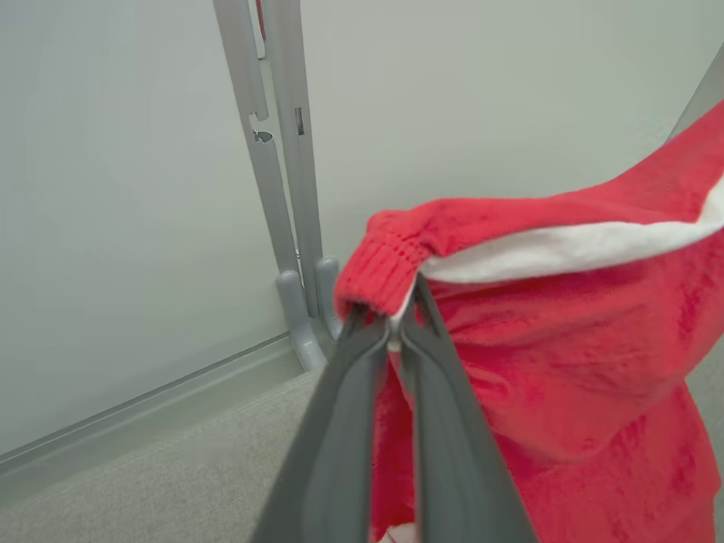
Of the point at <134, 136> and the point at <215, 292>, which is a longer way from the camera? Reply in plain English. Between the point at <134, 136> and the point at <215, 292>, the one lying at greater depth is the point at <215, 292>.
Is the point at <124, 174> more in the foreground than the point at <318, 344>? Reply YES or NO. YES.
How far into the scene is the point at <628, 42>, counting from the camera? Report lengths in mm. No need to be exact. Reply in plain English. From the lens, the point at <628, 42> is about 586 millimetres away.
